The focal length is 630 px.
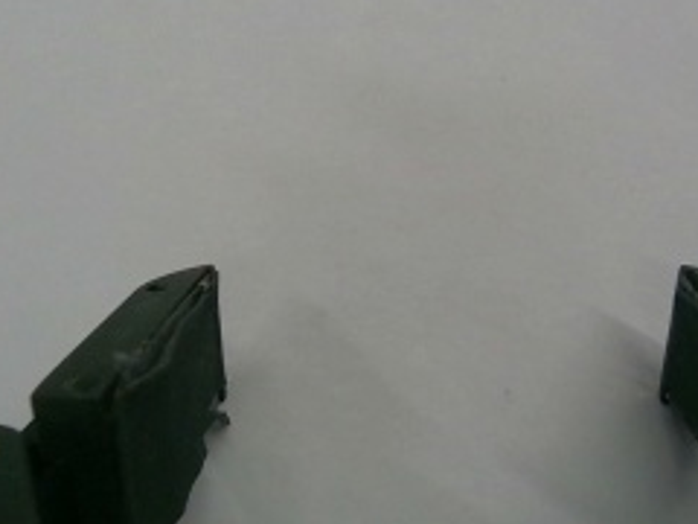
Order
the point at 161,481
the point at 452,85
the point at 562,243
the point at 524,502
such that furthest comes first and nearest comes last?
the point at 452,85 > the point at 562,243 > the point at 524,502 > the point at 161,481

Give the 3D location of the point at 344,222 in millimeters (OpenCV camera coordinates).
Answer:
(-1, -8, 123)

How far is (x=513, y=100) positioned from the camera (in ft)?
0.446

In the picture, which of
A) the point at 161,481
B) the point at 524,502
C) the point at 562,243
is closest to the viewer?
the point at 161,481

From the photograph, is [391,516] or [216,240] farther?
[216,240]

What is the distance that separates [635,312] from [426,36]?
7.9cm

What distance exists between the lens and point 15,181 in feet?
0.436

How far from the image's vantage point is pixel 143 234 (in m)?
0.125

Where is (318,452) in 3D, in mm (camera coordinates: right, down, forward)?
(-5, 31, 102)

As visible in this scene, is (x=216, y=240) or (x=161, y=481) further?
(x=216, y=240)

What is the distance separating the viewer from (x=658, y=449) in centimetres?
9.8

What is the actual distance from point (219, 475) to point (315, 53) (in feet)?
0.308

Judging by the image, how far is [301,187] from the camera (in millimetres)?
128

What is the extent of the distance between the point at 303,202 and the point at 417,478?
0.057m

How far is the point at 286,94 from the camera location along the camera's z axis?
140 mm

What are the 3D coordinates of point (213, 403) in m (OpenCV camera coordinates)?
(-0.021, 0.022, 0.100)

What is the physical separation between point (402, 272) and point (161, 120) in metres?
0.063

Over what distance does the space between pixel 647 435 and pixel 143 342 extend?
0.079m

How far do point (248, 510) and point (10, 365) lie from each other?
50 mm

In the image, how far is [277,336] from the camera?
0.369ft

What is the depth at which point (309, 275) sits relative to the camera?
0.118 m

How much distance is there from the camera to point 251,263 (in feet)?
0.393

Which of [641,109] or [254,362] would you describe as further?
[641,109]
